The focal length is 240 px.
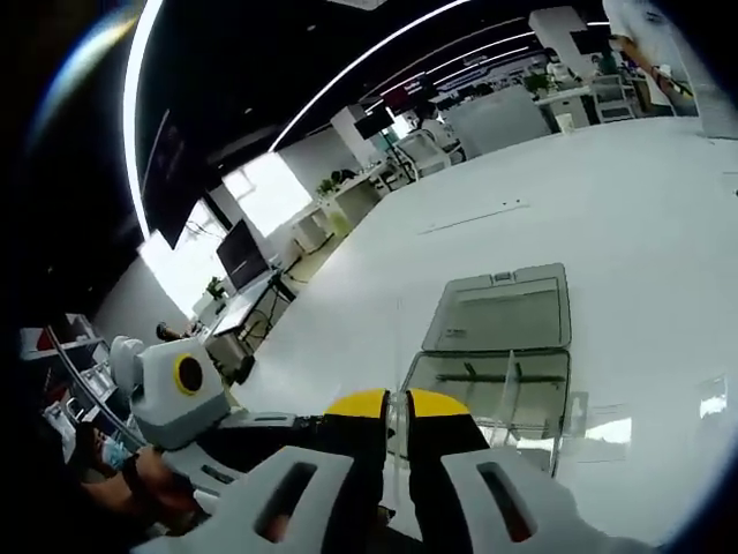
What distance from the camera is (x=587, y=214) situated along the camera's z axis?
30.8cm

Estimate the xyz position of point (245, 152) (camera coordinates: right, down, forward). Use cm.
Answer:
(-295.1, -264.0, 385.3)

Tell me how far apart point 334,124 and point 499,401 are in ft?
21.938

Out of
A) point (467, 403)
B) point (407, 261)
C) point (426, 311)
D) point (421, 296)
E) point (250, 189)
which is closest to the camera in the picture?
point (467, 403)

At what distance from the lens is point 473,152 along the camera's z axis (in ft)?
3.356

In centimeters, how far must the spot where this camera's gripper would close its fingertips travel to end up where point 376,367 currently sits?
23.7

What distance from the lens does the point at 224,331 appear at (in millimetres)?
724

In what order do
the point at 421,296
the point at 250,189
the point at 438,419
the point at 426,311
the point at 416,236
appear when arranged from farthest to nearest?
the point at 250,189 → the point at 416,236 → the point at 421,296 → the point at 426,311 → the point at 438,419

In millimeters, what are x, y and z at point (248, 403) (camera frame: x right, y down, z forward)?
(-334, 291, 458)

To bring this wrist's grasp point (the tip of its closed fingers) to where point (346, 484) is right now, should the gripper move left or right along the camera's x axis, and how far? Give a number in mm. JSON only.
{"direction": "left", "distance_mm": 22}

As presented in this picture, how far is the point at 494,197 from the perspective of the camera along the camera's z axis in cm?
55.6

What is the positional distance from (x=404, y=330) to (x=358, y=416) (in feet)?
0.999

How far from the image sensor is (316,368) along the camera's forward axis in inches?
16.91

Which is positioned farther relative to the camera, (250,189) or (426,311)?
(250,189)

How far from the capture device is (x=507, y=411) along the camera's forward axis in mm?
192

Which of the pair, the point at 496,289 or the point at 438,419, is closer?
the point at 438,419

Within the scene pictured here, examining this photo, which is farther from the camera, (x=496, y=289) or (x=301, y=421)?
(x=496, y=289)

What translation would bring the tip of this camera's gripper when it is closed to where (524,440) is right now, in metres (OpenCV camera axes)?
(0.111, 0.088, 0.032)

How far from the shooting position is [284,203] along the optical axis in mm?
4668

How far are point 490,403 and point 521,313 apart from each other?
0.355ft

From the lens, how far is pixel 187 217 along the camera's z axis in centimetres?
66.1

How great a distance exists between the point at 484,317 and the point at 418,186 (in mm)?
951

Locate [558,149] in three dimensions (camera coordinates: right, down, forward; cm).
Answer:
(55.8, -43.3, 56.6)

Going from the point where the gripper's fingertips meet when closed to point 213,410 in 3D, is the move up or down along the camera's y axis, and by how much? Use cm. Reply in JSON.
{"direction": "down", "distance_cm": 3.6}

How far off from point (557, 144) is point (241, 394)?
1253 millimetres

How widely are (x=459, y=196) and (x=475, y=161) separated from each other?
396mm

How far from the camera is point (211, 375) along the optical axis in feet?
0.422
